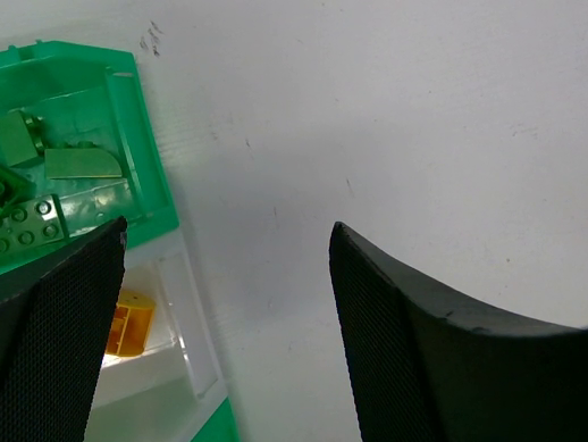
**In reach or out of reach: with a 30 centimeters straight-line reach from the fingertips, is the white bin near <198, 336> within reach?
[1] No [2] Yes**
2

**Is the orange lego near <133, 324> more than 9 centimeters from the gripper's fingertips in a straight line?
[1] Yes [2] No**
1

